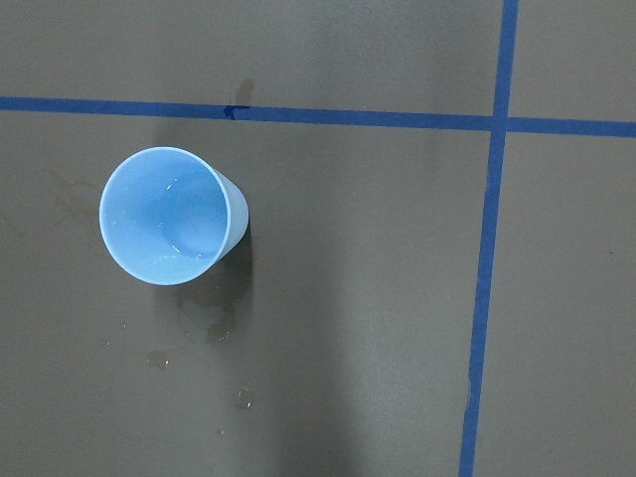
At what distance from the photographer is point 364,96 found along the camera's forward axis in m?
0.322

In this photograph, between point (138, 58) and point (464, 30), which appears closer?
point (464, 30)

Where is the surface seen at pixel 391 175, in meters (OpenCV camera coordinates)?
(0.052, -0.043, 0.325)

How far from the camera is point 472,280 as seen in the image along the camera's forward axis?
326 mm

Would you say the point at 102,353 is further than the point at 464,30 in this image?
Yes

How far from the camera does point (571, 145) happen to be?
1.023 ft

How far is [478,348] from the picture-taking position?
330mm

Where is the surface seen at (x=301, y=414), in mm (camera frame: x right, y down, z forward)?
(-12, 135, 347)

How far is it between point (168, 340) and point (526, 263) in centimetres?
26.9

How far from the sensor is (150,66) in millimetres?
334

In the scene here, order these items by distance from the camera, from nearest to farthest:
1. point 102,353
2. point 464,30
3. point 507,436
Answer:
1. point 464,30
2. point 507,436
3. point 102,353

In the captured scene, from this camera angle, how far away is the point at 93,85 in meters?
0.340

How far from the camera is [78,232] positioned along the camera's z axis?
1.152ft

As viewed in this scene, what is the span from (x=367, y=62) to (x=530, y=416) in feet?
0.916

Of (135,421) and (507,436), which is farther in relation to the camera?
(135,421)

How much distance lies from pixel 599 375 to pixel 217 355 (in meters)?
0.278

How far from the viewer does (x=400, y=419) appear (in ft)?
1.115

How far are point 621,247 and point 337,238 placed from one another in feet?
0.642

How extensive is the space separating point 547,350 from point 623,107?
17.4 cm

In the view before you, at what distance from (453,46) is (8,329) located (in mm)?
399

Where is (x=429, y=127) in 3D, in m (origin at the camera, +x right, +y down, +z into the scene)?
(0.078, -0.076, 0.320)

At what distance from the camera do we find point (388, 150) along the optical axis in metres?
0.324

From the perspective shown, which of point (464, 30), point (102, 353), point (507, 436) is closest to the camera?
point (464, 30)
